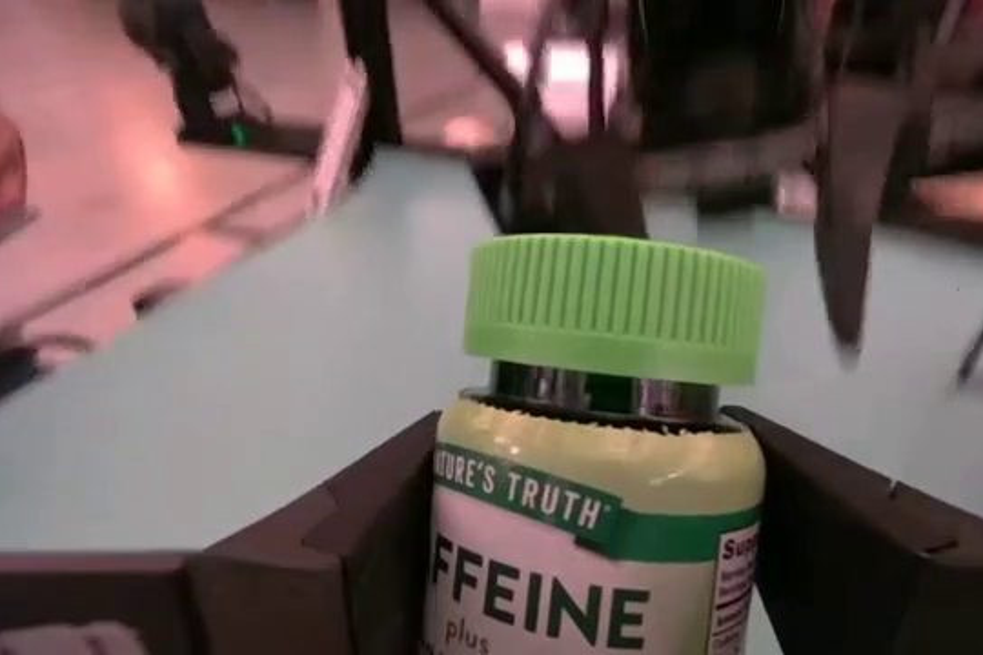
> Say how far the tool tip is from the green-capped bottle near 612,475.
41 millimetres
